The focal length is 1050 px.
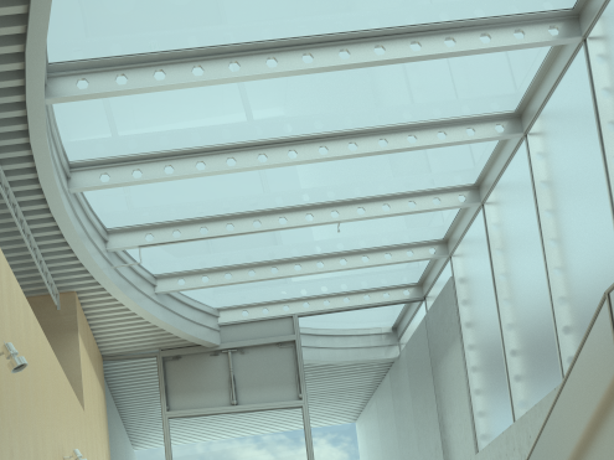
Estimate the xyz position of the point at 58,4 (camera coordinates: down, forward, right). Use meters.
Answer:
(-1.52, 8.10, -1.75)

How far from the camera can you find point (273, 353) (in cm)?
1526

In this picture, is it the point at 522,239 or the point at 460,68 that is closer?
the point at 460,68

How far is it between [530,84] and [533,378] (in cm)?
287

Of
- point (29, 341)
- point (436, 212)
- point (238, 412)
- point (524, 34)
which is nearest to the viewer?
point (29, 341)

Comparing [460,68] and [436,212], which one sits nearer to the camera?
[460,68]

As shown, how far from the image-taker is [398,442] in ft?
48.7

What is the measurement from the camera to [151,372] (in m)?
14.9

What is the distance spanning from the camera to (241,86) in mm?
9631

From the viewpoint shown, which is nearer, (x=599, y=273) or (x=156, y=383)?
(x=599, y=273)

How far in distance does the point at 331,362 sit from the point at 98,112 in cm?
666

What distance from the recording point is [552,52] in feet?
32.9

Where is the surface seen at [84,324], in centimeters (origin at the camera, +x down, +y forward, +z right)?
(114, 1290, -268)

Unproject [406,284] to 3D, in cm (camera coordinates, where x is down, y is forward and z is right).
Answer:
(81, 1574, 146)

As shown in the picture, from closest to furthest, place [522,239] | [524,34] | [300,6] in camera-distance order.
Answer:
[300,6]
[524,34]
[522,239]

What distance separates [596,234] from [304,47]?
9.47 feet

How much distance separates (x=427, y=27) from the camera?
9.27 metres

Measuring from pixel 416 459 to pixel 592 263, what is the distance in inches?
247

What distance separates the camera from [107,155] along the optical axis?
10.4m

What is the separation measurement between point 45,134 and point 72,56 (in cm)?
63

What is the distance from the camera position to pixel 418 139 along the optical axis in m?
10.9

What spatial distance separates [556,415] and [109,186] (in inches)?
233

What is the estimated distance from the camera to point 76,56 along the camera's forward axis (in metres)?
8.75
